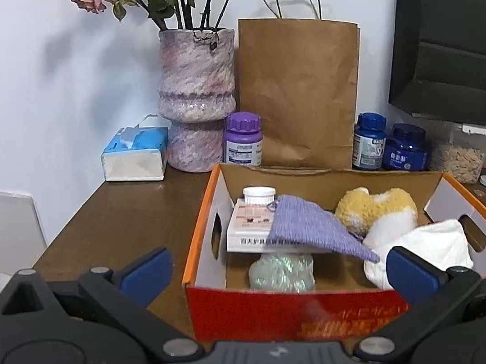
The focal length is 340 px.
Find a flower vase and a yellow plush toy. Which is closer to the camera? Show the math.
Flower vase: at (195, 89), depth ≈ 49.1 cm
Yellow plush toy: at (358, 210), depth ≈ 39.5 cm
Compare the depths: 39.5 < 49.1
Closer: yellow plush toy
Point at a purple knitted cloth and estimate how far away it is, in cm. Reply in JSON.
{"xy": [300, 220], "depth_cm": 30.9}
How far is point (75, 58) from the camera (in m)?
0.585
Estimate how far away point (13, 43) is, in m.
0.554
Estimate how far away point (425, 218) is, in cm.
46.4
